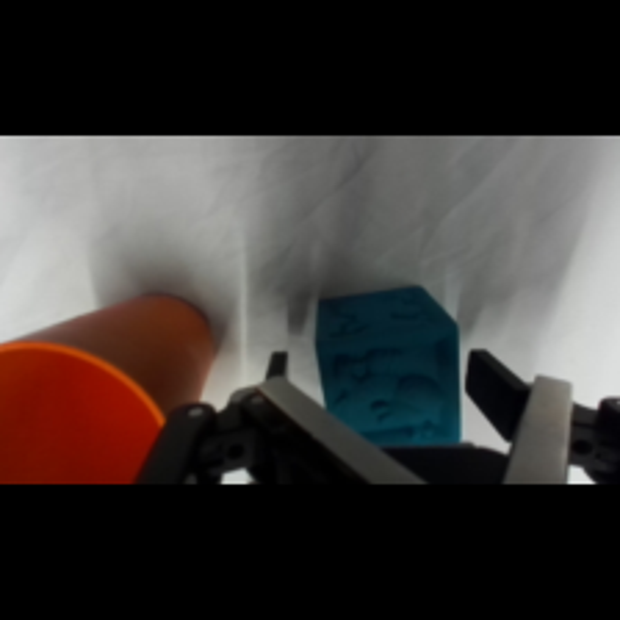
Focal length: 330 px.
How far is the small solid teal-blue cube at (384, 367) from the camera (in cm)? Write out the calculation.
Real span ≈ 5.3 cm
Edge pixels: (320, 369), (458, 365)
Span in the image = √((458 − 320)² + (369 − 365)²) = 138 px
Depth = focal length × real span ÷ span in the image = 330 × 5.3 ÷ 138 = 12.7 cm
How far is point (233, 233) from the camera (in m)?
0.167
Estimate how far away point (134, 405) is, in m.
0.177
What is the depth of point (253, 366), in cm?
19.0
